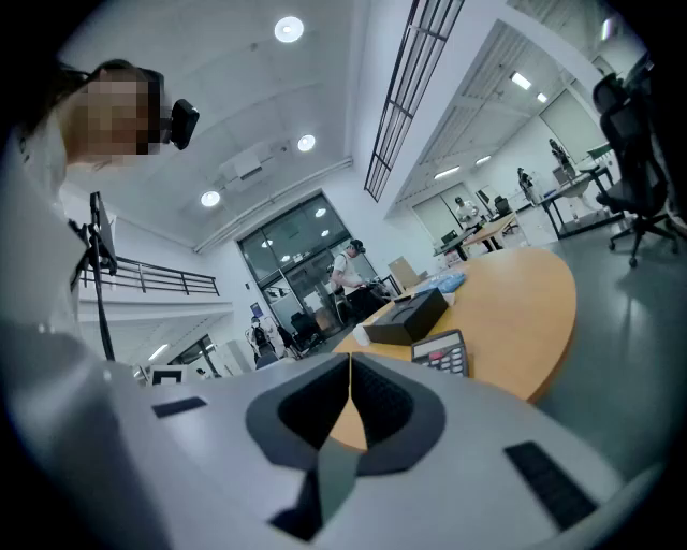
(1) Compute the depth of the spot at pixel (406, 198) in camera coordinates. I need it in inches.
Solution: Around 198.1 inches.
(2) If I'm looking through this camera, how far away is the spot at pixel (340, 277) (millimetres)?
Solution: 2061 millimetres, roughly.
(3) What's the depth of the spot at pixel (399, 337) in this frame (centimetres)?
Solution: Estimated at 46.0 centimetres.
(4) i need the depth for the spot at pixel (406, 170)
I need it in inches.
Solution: Around 125.2 inches.
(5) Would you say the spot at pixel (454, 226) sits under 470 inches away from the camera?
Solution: yes
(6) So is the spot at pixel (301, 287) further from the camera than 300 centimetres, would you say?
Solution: yes
